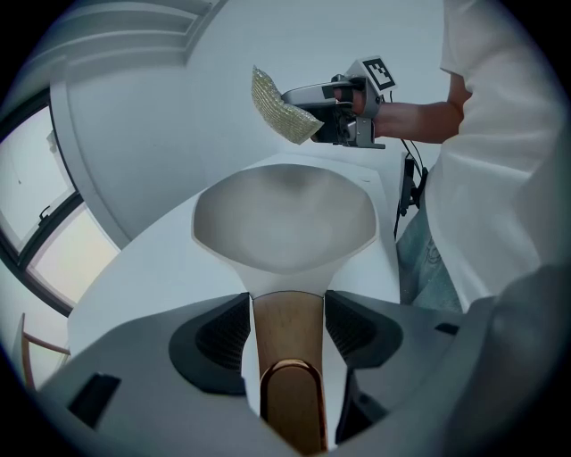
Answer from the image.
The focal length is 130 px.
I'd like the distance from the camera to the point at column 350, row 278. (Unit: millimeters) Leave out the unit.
210
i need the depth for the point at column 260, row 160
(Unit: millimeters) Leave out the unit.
949
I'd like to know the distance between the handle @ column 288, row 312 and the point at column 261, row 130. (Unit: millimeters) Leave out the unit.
1029
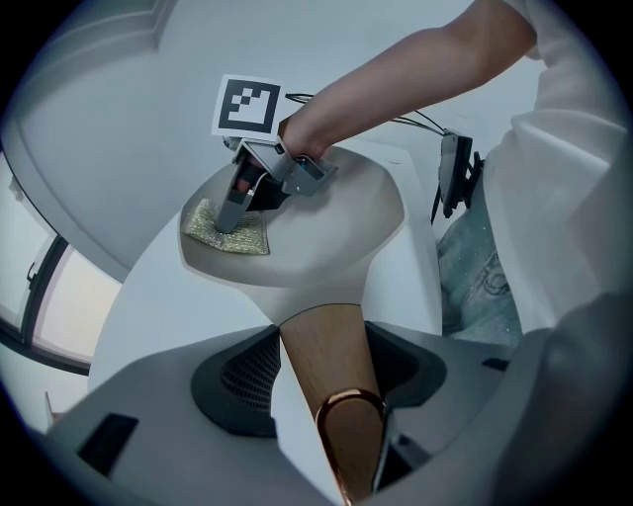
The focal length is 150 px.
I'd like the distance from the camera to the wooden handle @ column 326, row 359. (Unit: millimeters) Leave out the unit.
67
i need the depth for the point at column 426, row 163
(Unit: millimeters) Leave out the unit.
568
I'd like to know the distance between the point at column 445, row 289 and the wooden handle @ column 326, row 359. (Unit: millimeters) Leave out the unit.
219
